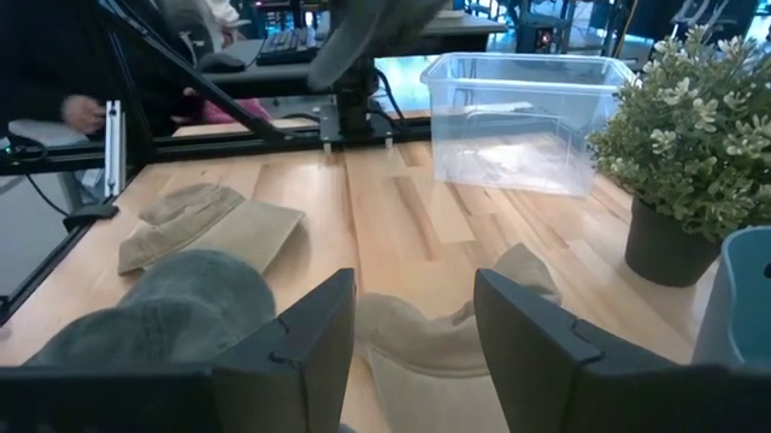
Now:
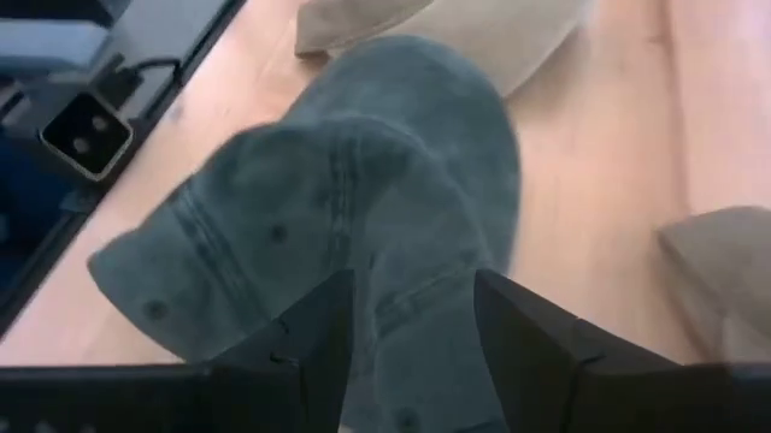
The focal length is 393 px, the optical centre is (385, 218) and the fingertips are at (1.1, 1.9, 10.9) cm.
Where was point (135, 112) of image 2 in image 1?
out of view
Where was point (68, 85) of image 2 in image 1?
out of view
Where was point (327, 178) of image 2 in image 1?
[141, 335]
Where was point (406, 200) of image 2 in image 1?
[195, 331]
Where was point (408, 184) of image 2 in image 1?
[194, 325]
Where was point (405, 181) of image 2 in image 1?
[191, 323]
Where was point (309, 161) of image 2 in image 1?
[128, 328]
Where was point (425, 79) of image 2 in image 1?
[206, 270]
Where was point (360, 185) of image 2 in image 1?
[164, 334]
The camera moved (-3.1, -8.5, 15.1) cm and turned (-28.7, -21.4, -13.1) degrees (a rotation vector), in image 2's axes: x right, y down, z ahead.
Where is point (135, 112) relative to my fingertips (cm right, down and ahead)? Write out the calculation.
Same point in image 1: out of view, so can't triangulate
Depth ≈ 26.9 cm
Right of the camera ≈ -17.4 cm
Down from the camera ≈ -7.4 cm
From the fingertips = (right, down, depth) - fingertips = (-17.4, -7.4, 26.9) - (1.1, 1.9, 10.9) = (-18.5, -9.3, 16.0) cm
Between the fingers? no
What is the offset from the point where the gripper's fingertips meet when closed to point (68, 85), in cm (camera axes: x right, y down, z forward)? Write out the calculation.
Same point in image 1: out of view, so can't triangulate
Depth ≈ 22.6 cm
Right of the camera ≈ -18.5 cm
Down from the camera ≈ -7.8 cm
From the fingertips = (right, down, depth) - fingertips = (-18.5, -7.8, 22.6) - (1.1, 1.9, 10.9) = (-19.6, -9.7, 11.7) cm
Between the fingers? no
